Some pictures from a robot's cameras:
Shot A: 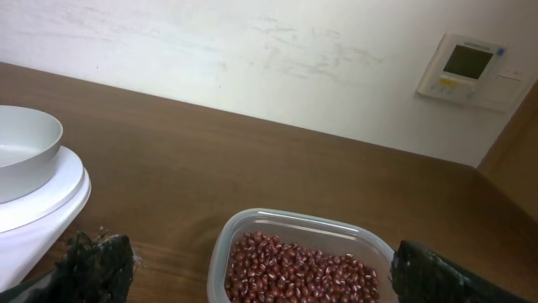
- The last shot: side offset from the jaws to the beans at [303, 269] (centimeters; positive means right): +3.2
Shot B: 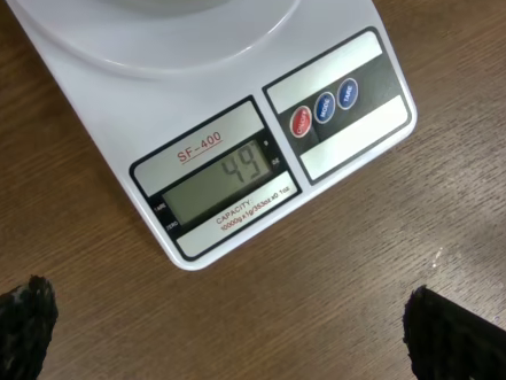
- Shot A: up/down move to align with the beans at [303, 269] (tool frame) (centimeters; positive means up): -11.9
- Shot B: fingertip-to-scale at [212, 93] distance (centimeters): 10.6
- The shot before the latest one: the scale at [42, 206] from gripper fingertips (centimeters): 26.0
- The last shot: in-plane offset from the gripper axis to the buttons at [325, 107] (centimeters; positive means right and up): [+4.5, +2.0]
